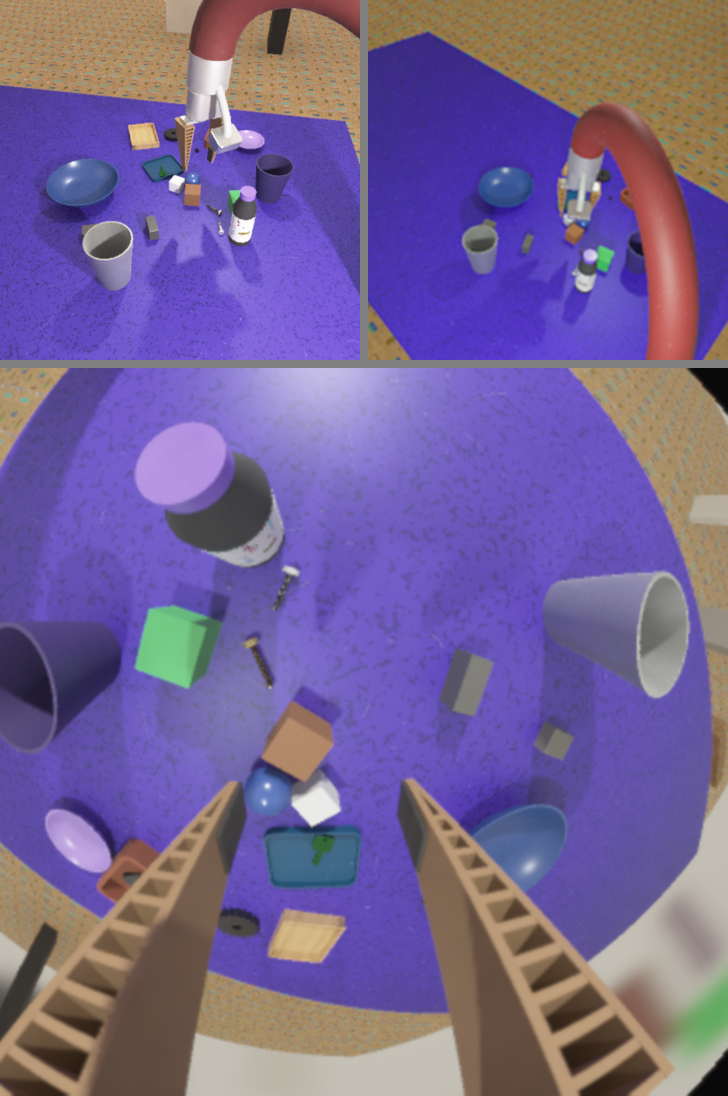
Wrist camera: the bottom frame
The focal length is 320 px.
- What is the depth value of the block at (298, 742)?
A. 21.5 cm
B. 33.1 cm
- A
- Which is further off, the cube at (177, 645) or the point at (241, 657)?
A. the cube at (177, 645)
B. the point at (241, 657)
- B
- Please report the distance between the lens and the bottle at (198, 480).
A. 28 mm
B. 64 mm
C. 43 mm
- B
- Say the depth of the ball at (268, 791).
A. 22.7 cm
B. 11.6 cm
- A
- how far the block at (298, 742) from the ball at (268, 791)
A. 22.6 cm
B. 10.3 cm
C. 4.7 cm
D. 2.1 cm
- C
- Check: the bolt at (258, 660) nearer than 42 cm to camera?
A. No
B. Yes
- B
